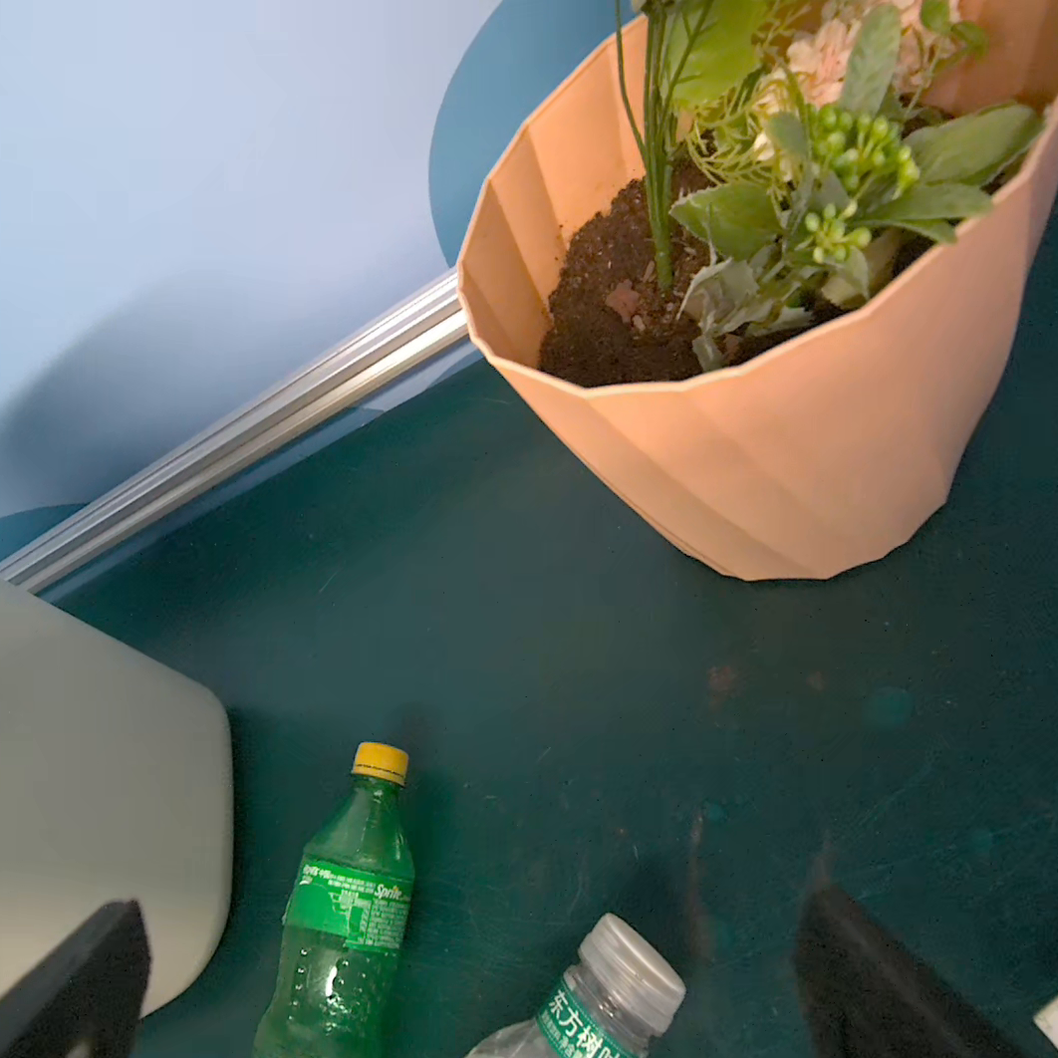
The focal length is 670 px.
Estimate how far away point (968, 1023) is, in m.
0.067
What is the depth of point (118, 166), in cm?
40.5
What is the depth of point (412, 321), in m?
0.458
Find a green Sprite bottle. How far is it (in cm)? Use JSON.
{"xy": [318, 1039], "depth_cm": 31.1}
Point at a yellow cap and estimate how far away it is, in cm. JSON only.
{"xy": [378, 761], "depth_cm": 37.3}
